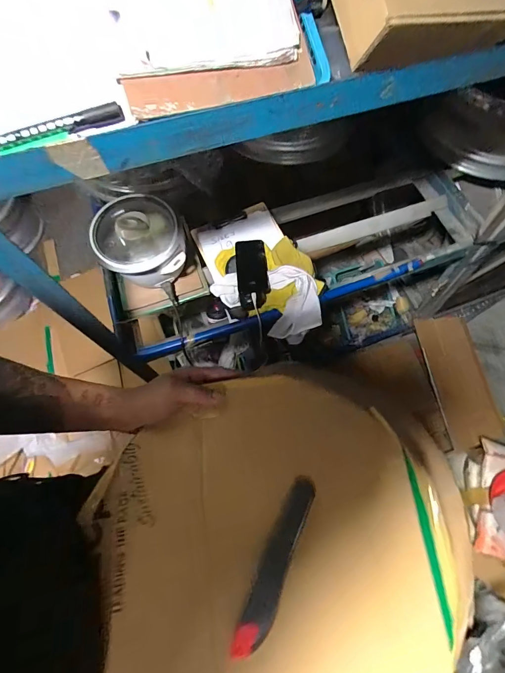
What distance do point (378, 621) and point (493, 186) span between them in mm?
1335

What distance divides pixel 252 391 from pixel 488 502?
42.65 inches

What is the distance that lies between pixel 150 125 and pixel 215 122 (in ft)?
0.242

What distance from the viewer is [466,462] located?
48.56 inches

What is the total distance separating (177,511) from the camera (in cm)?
41.4

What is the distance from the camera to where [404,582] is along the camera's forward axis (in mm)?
377

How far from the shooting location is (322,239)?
1.014m

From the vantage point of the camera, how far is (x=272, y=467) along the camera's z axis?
0.437 metres

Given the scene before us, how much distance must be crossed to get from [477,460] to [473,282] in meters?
0.705

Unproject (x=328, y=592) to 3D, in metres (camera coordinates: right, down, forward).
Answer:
(0.083, 0.269, 0.382)

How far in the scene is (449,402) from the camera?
1471 millimetres

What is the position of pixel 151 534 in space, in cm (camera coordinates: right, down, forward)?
(-10.6, 21.2, 40.2)

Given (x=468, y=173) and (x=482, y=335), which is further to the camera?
(x=482, y=335)

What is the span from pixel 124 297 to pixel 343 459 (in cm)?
72.0

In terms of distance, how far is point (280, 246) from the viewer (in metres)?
0.944

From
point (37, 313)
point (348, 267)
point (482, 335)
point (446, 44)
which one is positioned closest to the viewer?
point (446, 44)

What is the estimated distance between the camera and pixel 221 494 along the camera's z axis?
0.425 meters

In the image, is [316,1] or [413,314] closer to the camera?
[316,1]

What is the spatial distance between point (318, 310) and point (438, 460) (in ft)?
1.387

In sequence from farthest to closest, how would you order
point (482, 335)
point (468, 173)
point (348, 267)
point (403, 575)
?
point (482, 335) > point (348, 267) > point (468, 173) > point (403, 575)

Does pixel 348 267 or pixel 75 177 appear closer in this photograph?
pixel 75 177

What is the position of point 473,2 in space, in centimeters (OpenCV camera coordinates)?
(24.8, -37.6, 35.2)

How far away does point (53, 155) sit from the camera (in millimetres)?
376
